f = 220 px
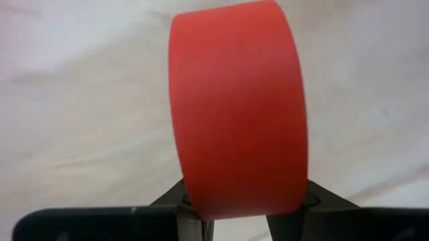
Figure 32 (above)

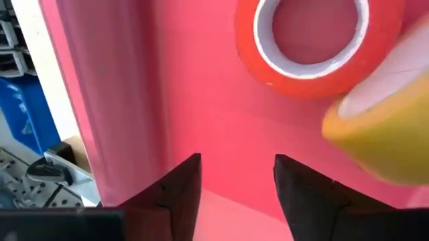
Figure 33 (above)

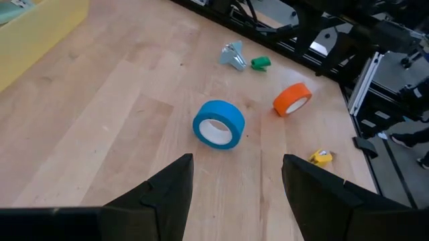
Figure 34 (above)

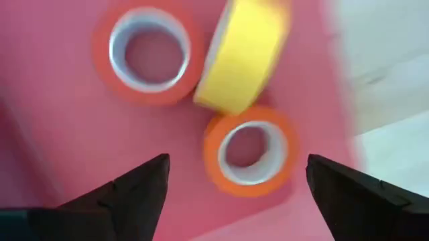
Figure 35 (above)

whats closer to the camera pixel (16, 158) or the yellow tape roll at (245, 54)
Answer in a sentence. The closer one is the yellow tape roll at (245, 54).
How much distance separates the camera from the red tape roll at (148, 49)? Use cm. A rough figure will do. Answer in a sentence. Its depth is about 14 cm.
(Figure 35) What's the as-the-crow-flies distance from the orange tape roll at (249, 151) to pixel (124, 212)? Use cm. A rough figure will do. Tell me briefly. ~11 cm
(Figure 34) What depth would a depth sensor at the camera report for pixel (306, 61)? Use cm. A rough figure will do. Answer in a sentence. The camera is 54 cm from pixel (306, 61).
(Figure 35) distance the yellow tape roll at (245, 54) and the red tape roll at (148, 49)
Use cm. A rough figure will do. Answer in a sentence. It's about 8 cm.
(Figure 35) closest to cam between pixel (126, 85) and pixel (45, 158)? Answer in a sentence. The nearer one is pixel (126, 85).
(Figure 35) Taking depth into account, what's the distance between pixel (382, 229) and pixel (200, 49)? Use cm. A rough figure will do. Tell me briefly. 10 cm
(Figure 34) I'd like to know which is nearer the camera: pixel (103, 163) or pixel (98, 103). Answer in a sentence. Pixel (103, 163) sits closer.
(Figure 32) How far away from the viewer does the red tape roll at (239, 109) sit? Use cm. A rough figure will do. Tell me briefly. Depth: 5 cm.
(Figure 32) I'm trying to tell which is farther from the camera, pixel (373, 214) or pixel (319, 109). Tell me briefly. Looks like pixel (319, 109).
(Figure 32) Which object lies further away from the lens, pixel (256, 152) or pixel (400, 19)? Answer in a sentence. Pixel (400, 19) is farther.
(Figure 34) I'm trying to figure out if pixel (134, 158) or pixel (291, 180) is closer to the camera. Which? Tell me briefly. Pixel (291, 180), I think.
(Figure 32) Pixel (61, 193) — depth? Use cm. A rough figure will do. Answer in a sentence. It's 17 cm away.
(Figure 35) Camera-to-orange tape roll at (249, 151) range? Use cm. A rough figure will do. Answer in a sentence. It's roughly 16 cm from the lens.
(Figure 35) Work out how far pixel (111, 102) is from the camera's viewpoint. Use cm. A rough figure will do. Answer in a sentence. It's roughly 14 cm from the lens.
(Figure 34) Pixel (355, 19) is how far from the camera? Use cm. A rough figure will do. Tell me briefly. Roughly 27 cm.
